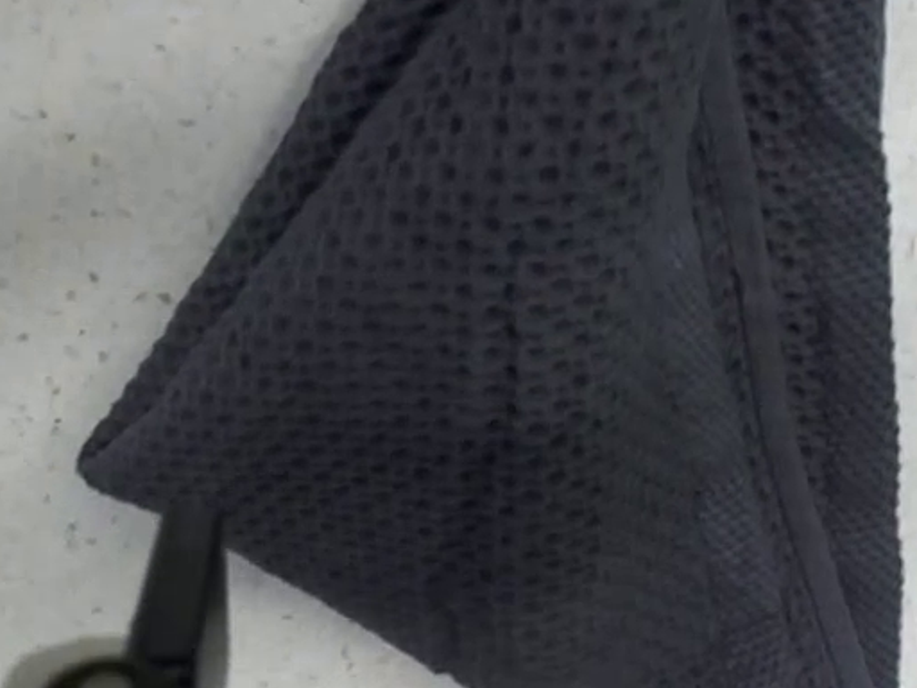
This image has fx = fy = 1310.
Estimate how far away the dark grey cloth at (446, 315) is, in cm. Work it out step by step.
True span ≈ 15.4 cm
Opposite edges: (165, 332), (889, 289)
Span in the image = √((889 − 165)² + (332 − 289)²) = 725 px
Depth = focal length × true span / span in the image = 1310 × 15.4 / 725 = 27.8 cm
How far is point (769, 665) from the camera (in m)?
0.323
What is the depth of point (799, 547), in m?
0.308
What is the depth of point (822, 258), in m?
0.273
